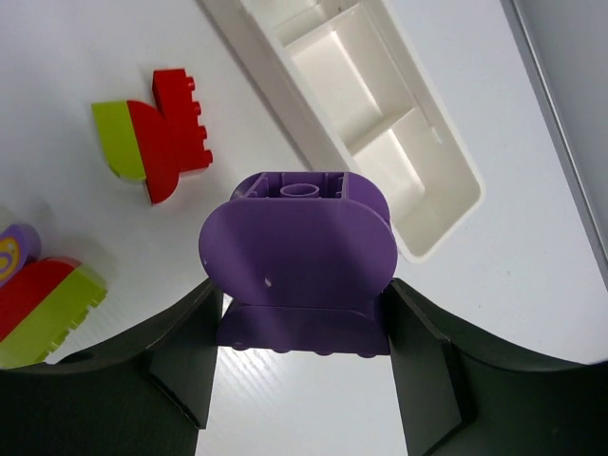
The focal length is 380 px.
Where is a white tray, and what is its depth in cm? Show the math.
Pixel: (334, 66)
Edges: (295, 142), (416, 62)
Apparent span = sqrt((416 - 295)^2 + (142 - 62)^2) = 145 px
Real span: about 10.6 cm
Distance from the camera = focal length * real span / apparent span = 380 * 10.6 / 145 = 27.8 cm
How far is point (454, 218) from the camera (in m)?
0.294
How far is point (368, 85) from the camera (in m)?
0.315
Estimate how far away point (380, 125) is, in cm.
31.3
